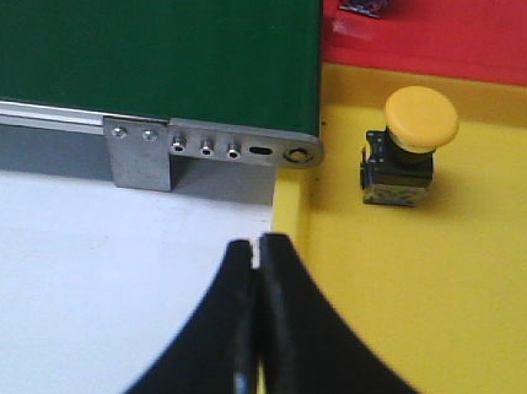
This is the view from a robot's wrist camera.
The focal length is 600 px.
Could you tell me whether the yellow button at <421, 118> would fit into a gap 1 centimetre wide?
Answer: no
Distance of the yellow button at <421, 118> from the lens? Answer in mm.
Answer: Roughly 308 millimetres.
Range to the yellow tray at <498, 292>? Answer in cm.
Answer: The yellow tray at <498, 292> sits about 33.5 centimetres away.
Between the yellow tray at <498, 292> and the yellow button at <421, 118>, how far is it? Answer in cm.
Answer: Close to 11.1 centimetres.
